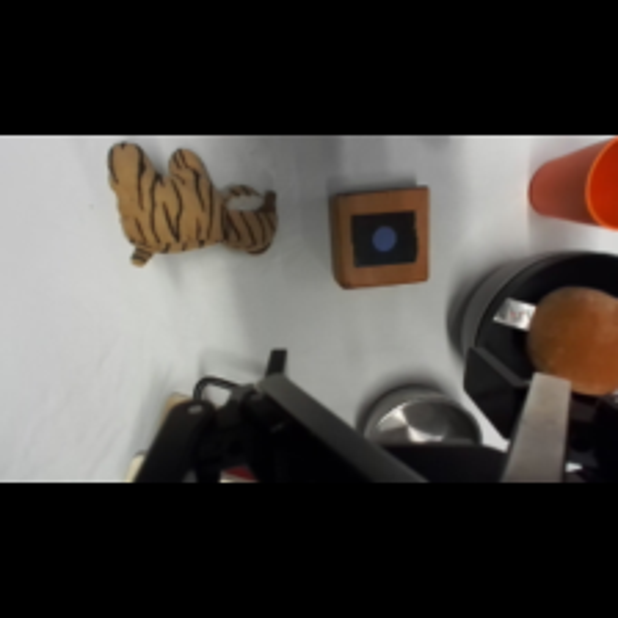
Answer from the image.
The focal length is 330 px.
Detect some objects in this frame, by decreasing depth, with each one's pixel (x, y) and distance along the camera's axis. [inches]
metal bowl: [409, 415]; 15.9 in
brown round object: [572, 337]; 12.1 in
brown wooden box: [417, 200]; 12.0 in
orange cup: [580, 186]; 11.1 in
tiger plush toy: [180, 211]; 10.4 in
black pot: [497, 376]; 4.9 in

